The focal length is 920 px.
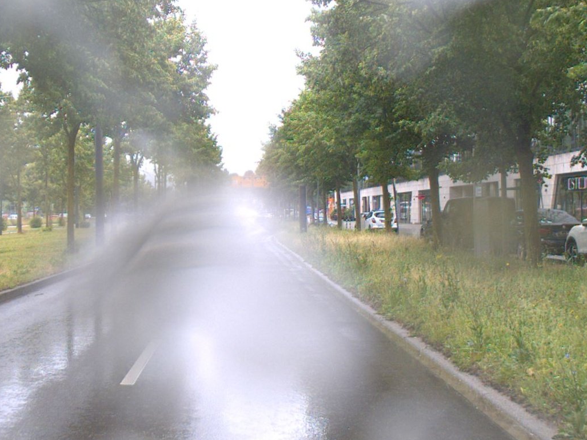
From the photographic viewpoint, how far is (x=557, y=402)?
21.1 feet

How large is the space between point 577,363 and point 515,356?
60 centimetres

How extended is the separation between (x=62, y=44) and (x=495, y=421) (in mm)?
15400

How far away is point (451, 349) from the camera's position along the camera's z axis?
9.76 metres

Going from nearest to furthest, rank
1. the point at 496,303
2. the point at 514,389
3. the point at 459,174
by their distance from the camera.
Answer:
the point at 514,389
the point at 496,303
the point at 459,174

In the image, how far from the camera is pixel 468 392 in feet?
26.2

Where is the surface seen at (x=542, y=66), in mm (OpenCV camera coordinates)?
(4577, -2690, 17156)

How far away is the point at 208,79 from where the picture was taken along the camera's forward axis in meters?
40.4

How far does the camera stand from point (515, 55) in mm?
17809

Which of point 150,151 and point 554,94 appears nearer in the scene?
point 554,94

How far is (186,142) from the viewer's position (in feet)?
193

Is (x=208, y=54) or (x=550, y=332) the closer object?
(x=550, y=332)

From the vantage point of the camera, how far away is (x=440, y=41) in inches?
704

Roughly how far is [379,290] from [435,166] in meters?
12.5

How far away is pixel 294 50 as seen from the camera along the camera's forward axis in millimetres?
30952

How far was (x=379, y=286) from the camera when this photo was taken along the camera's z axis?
16173 mm

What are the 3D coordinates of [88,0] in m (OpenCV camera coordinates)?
(-4.61, -4.72, 20.53)

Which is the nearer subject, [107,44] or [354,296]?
[354,296]

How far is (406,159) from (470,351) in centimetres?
2472

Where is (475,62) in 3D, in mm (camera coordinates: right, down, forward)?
(3952, -3266, 20183)

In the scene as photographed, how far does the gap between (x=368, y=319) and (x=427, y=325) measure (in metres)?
4.90

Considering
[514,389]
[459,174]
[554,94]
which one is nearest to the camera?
[514,389]

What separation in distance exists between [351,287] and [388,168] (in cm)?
1517
